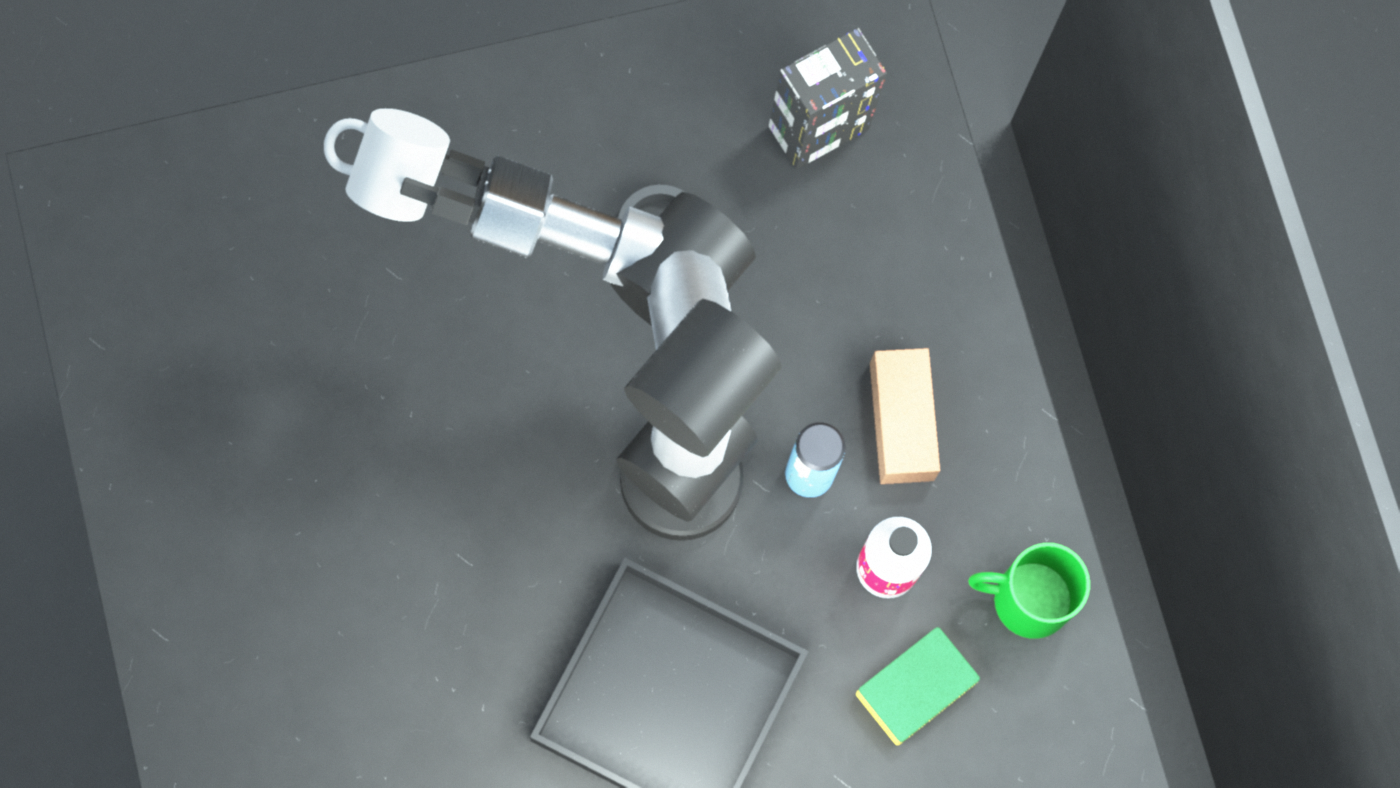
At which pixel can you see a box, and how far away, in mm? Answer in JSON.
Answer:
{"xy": [904, 416], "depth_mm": 2928}

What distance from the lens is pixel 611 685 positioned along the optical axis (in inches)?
113.54

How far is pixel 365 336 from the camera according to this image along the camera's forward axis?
2972 mm

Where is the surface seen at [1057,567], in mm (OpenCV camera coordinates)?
(388, 188, 2920)

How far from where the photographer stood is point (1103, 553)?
3.733m

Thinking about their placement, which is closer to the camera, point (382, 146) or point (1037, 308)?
point (382, 146)

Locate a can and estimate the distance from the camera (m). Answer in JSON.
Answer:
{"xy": [815, 459], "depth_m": 2.824}

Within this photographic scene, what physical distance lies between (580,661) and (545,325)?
37.8cm

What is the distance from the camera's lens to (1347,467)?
2844mm

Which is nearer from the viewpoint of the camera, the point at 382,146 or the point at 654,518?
the point at 382,146

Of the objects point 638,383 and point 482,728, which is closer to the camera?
point 638,383

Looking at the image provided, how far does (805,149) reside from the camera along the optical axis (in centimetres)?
299.2

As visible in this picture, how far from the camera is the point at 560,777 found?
285.9 centimetres

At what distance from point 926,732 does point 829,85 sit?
0.703 metres

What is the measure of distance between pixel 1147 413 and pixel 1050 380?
26.8 cm

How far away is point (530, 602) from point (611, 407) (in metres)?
0.235

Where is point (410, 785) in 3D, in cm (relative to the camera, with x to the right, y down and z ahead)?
(-30.7, 41.5, 284.9)

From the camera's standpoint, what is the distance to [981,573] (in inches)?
112.48

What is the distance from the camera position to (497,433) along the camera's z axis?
2.951 m
